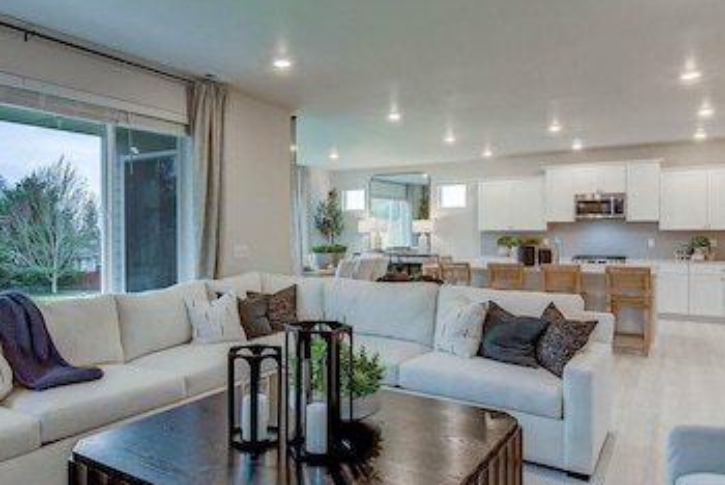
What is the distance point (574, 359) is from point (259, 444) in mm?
2047

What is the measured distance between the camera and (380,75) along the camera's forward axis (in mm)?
4905

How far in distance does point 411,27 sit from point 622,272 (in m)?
3.97

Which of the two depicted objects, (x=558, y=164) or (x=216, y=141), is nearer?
(x=216, y=141)

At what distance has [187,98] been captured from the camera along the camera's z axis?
4.90 m

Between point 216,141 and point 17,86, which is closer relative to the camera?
point 17,86

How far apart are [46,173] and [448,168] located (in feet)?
26.1

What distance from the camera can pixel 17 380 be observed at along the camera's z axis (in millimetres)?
2843

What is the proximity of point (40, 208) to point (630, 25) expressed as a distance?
4.31m

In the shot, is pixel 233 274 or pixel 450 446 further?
pixel 233 274

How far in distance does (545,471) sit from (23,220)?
381 centimetres

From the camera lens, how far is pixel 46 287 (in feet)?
12.8

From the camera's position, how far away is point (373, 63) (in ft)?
14.9

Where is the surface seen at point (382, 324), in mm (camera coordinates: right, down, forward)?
(130, 658, 4498)

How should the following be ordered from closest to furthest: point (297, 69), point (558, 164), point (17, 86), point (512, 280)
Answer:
1. point (17, 86)
2. point (297, 69)
3. point (512, 280)
4. point (558, 164)

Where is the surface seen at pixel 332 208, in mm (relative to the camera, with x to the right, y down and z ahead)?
(-699, -721, 11561)

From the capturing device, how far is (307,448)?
6.90 feet

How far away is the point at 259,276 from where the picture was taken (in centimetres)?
500

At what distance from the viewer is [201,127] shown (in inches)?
194

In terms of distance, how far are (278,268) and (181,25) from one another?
9.83ft

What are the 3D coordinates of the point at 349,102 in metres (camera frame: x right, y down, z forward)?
(-0.18, -1.51, 5.93)

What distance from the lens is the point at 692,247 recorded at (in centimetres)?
895

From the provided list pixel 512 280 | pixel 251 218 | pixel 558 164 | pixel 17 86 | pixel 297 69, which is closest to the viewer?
pixel 17 86
